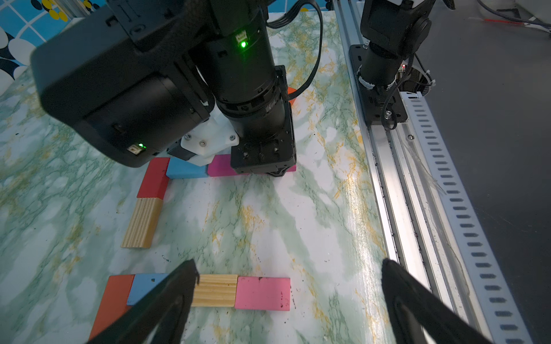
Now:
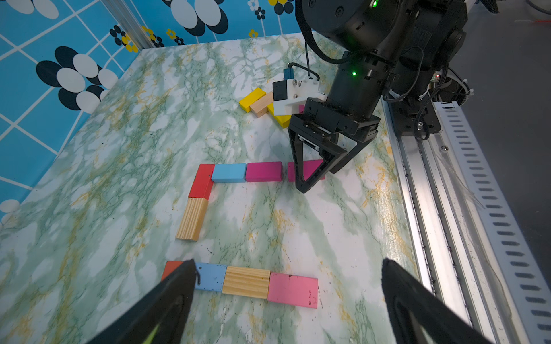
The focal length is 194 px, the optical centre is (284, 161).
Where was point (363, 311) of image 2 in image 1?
[337, 306]
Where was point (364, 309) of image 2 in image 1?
[338, 304]
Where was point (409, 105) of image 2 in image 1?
[378, 94]
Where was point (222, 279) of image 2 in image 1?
hidden
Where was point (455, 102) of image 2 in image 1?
[419, 93]
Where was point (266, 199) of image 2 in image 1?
[232, 195]
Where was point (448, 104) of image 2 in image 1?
[413, 94]
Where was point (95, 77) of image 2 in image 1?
[5, 49]
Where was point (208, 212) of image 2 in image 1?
[163, 213]
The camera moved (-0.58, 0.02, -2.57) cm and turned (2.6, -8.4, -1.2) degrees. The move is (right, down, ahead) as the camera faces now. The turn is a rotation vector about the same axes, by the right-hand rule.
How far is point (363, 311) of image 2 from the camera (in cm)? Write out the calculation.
In image 1: (337, 306)
Lens distortion: small, but non-square pixels can throw off triangulation
Depth by eye ≈ 22.6 cm
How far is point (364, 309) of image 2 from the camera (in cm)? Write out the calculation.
In image 1: (338, 304)
Lens distortion: small, but non-square pixels can throw off triangulation
Depth by eye ≈ 22.6 cm
